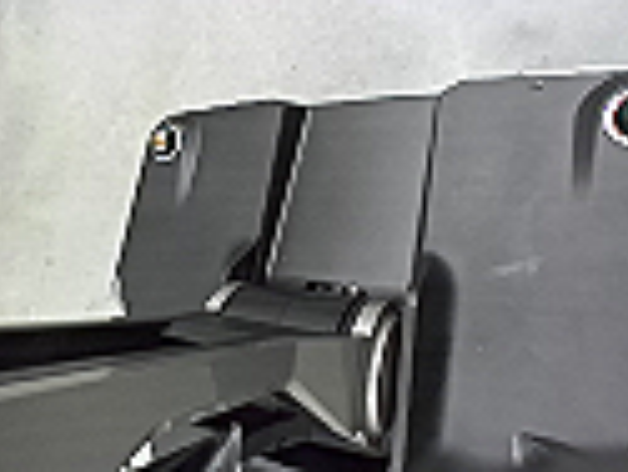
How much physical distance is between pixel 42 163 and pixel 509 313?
1218mm

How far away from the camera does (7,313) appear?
1.189 metres

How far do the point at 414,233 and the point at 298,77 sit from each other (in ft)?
1.709

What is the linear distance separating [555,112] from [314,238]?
27.6 cm

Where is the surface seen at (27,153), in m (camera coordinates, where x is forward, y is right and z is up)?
(1.226, -0.771, 0.224)

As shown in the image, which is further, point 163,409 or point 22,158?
point 22,158

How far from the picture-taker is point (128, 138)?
1066 mm

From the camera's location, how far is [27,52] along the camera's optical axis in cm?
128.3

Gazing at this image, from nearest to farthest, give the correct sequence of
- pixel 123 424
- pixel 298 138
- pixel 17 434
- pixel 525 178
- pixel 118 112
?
pixel 17 434 → pixel 123 424 → pixel 525 178 → pixel 298 138 → pixel 118 112

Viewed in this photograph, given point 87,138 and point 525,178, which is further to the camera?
point 87,138

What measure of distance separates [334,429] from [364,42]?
70.2cm

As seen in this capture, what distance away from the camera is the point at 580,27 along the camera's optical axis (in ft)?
2.223

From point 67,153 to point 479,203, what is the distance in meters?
1.084

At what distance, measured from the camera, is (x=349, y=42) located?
0.836 metres

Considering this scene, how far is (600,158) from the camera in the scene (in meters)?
0.391

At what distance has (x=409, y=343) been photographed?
15.08 inches

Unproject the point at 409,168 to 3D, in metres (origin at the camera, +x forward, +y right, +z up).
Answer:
(0.508, 0.108, 0.076)

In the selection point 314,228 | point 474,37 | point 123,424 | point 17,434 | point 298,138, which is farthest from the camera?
point 474,37

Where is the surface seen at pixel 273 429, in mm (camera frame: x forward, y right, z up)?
(329, -29, -141)

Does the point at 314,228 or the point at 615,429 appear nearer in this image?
the point at 615,429

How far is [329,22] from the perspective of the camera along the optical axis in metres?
0.857

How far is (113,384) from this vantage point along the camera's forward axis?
0.581ft

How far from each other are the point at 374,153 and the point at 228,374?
0.366 metres
